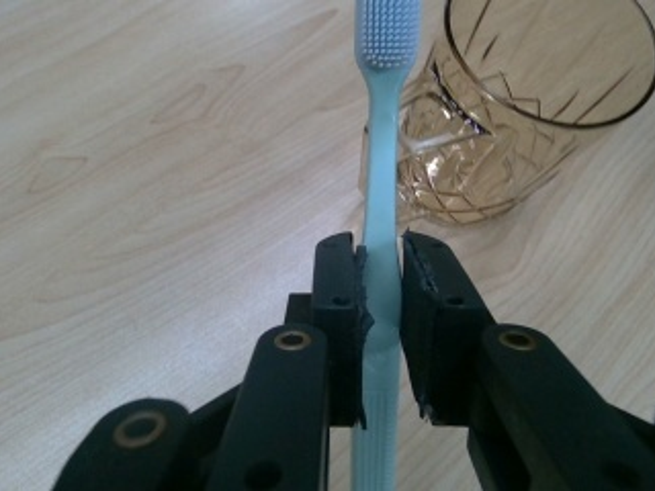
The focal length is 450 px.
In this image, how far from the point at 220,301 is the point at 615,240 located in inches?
8.33

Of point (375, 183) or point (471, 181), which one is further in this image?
point (471, 181)

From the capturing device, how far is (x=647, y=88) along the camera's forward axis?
5.78 inches

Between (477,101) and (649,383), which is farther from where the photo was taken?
(649,383)

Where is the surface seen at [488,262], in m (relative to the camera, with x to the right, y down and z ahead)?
(0.083, 0.009, 0.228)

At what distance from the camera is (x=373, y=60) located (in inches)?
3.95

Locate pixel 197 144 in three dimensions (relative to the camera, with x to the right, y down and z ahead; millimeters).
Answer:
(-70, -54, 239)

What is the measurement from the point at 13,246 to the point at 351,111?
0.185 meters

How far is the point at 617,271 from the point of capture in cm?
23.2

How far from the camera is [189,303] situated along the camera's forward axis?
21.0 cm

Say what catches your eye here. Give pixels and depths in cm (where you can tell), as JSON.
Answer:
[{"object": "mug", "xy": [525, 101]}, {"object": "light blue toothbrush", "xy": [381, 185], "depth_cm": 10.9}]

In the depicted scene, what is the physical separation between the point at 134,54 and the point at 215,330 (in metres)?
0.167

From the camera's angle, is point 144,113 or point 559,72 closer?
point 559,72

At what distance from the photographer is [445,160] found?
0.583ft

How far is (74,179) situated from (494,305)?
0.222m

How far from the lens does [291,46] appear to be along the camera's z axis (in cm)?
26.6

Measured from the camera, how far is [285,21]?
0.272m

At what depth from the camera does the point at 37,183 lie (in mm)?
224
